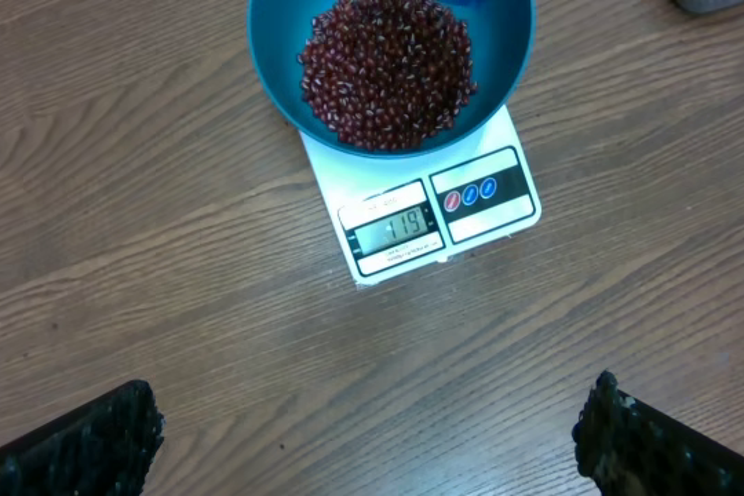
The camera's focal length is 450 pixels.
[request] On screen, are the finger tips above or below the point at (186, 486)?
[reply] above
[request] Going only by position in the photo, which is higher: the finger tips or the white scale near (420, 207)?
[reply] the white scale near (420, 207)
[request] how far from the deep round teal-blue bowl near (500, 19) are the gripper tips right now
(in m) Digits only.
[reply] 0.281
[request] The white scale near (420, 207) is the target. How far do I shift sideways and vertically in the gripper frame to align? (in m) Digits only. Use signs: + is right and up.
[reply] [0.032, -0.048]
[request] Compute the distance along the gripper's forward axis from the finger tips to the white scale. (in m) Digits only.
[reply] 0.245
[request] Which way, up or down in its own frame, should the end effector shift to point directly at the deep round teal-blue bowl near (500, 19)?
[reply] up
